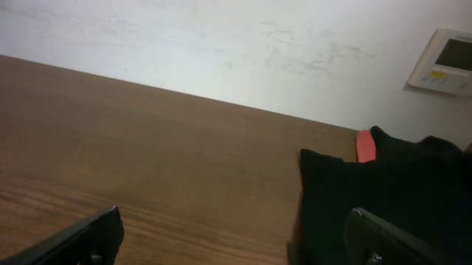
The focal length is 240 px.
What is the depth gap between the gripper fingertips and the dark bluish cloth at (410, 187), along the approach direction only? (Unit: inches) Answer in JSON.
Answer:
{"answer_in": 10.3}
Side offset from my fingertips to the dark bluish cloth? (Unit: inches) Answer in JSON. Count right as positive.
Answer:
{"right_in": 11.9}
